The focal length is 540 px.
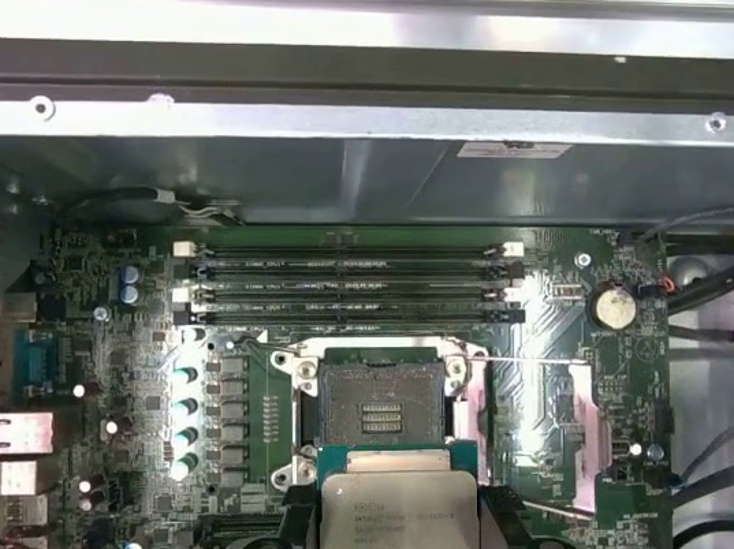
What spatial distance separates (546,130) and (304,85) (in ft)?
0.167

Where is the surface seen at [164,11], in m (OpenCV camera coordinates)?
(-0.103, -0.134, 0.279)

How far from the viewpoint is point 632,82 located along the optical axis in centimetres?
11.4

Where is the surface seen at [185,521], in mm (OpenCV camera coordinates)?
(-84, 115, 245)

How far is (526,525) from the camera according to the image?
119mm

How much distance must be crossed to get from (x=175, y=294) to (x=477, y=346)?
0.465ft

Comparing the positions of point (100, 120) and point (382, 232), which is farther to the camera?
point (382, 232)

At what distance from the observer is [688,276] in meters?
0.285

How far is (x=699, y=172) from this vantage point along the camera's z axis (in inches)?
6.86

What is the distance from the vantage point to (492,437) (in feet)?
0.843

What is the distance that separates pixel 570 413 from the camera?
0.857ft

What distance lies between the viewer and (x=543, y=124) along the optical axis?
114 mm

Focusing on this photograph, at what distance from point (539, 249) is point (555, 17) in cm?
13.3

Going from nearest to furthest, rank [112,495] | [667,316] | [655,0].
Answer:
[112,495]
[667,316]
[655,0]

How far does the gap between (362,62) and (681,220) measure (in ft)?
0.609

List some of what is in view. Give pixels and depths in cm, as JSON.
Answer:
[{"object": "open socket", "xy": [384, 414], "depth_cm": 25.1}]

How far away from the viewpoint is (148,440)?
247 millimetres

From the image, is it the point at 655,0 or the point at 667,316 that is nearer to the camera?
the point at 667,316
